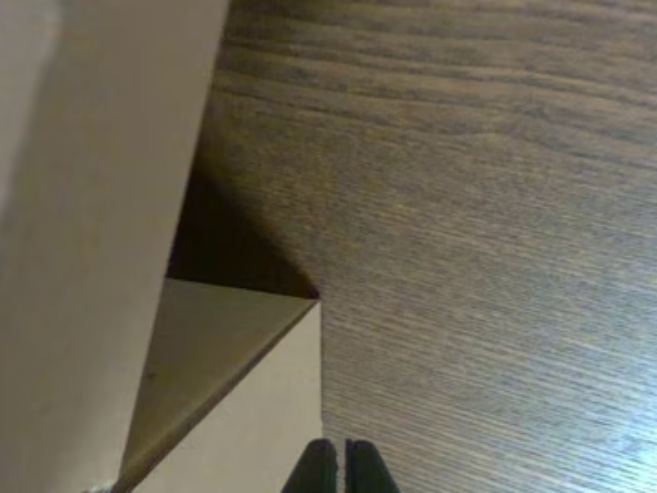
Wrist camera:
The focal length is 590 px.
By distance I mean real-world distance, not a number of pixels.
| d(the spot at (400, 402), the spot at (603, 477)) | 6 cm |
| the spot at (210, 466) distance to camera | 13 cm |
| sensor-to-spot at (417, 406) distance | 19 cm |
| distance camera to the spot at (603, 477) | 17 cm |
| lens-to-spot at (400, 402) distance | 19 cm |
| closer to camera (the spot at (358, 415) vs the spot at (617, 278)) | The spot at (617, 278) |
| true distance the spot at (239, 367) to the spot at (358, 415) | 7 cm |
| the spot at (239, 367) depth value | 14 cm |
